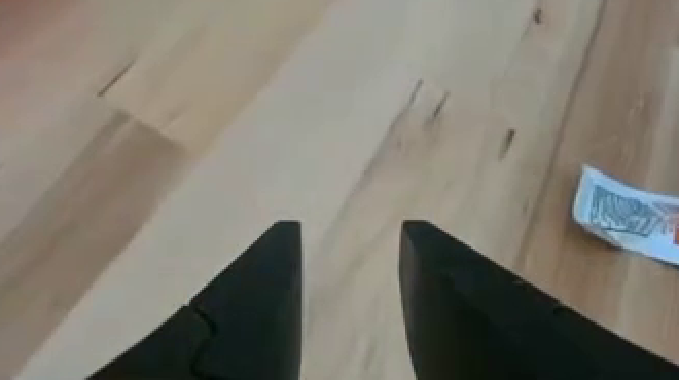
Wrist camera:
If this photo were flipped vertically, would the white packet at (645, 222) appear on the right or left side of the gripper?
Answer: right
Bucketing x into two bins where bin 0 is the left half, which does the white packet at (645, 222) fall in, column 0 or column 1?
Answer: column 1
